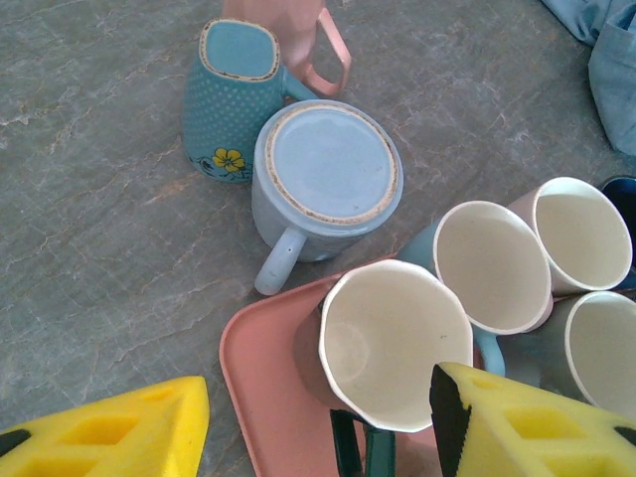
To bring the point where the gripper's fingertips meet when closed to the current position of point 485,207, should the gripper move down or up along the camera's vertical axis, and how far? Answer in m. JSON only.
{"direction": "up", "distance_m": 0.055}

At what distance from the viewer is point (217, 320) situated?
28.7 centimetres

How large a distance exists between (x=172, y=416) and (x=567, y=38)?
646 mm

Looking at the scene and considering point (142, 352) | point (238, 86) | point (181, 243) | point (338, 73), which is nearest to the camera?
point (238, 86)

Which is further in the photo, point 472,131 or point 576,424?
point 472,131

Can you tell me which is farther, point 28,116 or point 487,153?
point 487,153

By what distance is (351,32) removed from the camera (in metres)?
0.419

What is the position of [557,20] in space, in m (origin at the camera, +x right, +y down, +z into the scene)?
(0.330, -0.295, 0.522)

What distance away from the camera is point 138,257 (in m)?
0.288

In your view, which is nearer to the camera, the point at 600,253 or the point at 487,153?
the point at 600,253

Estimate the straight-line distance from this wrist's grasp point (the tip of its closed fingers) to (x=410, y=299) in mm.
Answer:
136

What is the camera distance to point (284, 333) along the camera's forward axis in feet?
0.950

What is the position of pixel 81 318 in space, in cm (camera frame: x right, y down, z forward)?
(-15.8, 5.4, 26.5)

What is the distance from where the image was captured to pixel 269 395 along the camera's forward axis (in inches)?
10.79

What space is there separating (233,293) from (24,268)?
0.143m

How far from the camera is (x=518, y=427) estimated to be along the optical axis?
70 millimetres

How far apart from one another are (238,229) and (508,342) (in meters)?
0.215

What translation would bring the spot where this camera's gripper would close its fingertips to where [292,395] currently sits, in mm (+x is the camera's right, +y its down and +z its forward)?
(-16, 76, 185)

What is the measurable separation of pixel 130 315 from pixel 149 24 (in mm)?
268

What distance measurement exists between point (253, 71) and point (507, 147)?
303 mm

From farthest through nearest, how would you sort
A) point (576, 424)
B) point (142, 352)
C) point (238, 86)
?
point (142, 352), point (238, 86), point (576, 424)

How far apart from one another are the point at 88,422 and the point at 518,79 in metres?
0.533

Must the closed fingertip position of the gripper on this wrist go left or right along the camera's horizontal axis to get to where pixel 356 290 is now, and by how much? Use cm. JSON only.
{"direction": "right", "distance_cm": 2.3}

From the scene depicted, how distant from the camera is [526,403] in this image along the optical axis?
0.069 m

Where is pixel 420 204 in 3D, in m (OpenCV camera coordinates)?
(0.101, -0.033, 0.366)

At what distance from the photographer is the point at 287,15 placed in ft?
0.902

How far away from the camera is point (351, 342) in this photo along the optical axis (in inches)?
10.51
